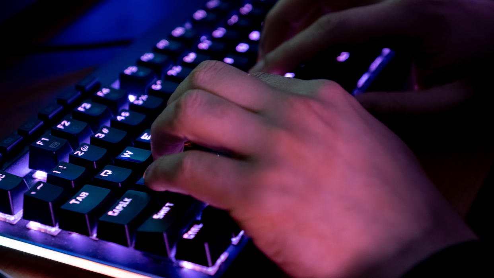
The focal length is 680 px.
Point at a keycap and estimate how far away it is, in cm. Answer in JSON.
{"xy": [164, 226], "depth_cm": 28.3}
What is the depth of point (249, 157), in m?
0.282
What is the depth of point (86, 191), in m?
0.302
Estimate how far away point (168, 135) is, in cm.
30.3
